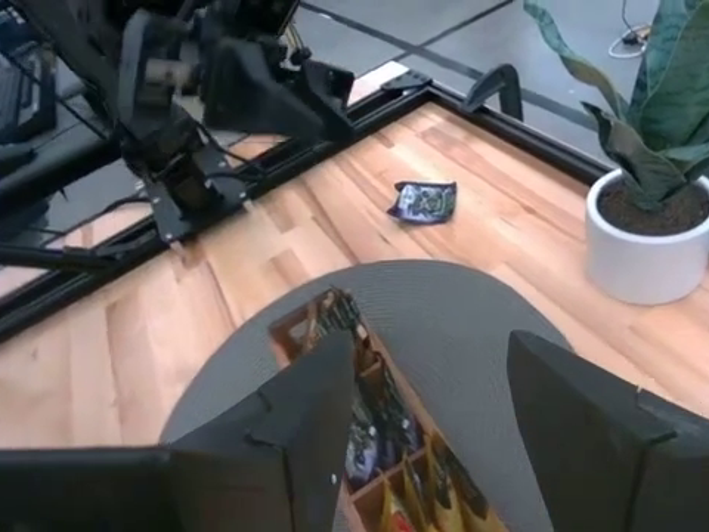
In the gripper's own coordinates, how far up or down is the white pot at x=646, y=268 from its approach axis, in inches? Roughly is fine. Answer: Go 3 in down.
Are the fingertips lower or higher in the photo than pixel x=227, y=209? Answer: In the photo, the fingertips appear lower than pixel x=227, y=209.
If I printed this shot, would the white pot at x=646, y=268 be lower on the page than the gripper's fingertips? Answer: No.
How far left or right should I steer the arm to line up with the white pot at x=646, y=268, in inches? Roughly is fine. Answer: 7 in right, approximately.
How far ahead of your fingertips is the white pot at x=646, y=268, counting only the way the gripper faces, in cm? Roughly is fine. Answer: Something like 25 cm.
